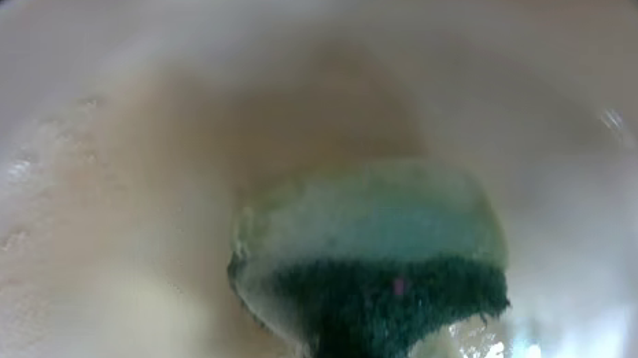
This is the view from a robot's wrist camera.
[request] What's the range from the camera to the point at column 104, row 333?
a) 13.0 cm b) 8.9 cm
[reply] b
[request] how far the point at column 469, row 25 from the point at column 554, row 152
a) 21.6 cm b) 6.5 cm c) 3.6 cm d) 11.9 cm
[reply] c
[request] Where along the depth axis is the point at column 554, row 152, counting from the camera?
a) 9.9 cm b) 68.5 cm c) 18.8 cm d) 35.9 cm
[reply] a
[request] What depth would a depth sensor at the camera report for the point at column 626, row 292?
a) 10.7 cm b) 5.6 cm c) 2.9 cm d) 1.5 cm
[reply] a
